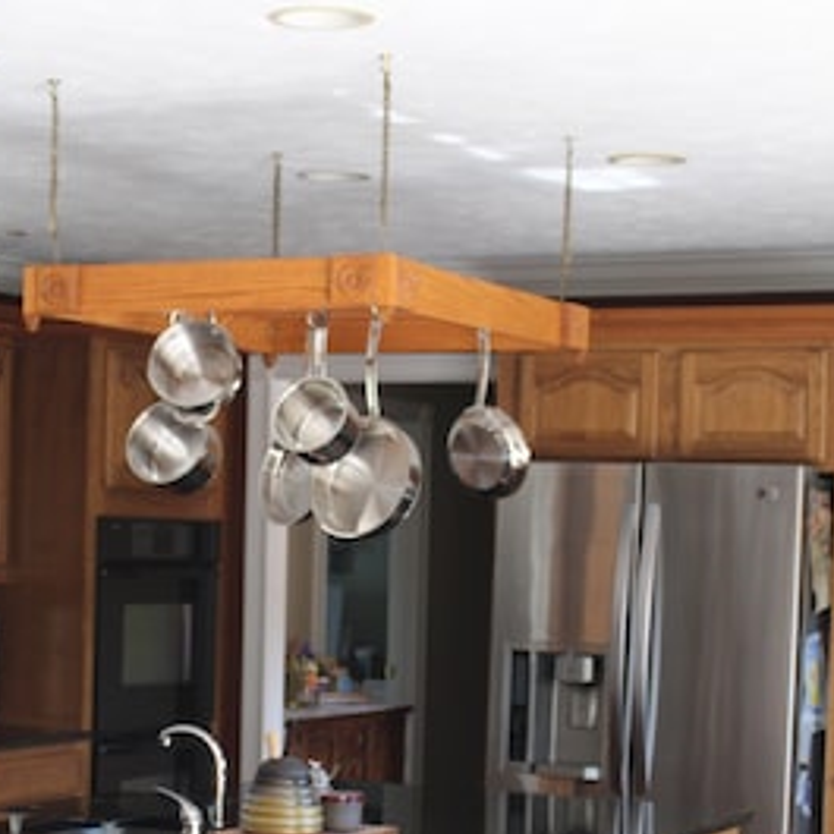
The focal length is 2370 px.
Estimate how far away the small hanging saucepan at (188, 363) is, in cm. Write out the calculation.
Endpoints: (193, 315), (193, 414)
Actual size ≈ 20.0 cm
Apparent size = 414 - 315 = 99 px
Depth = focal length * actual size / apparent size = 2370 * 20.0 / 99 = 478.8 cm
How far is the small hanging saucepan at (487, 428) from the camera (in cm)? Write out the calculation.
Endpoints: (478, 335), (527, 473)
Actual size ≈ 33.0 cm
Apparent size = sqrt((527 - 478)^2 + (473 - 335)^2) = 146 px
Depth = focal length * actual size / apparent size = 2370 * 33.0 / 146 = 535.7 cm
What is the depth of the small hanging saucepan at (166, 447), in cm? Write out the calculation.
Endpoints: (123, 448), (220, 448)
Actual size ≈ 21.8 cm
Apparent size = 220 - 123 = 97 px
Depth = focal length * actual size / apparent size = 2370 * 21.8 / 97 = 532.6 cm
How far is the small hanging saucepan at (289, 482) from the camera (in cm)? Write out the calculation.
Endpoints: (286, 451), (286, 527)
Actual size ≈ 16.8 cm
Apparent size = 527 - 451 = 76 px
Depth = focal length * actual size / apparent size = 2370 * 16.8 / 76 = 523.9 cm
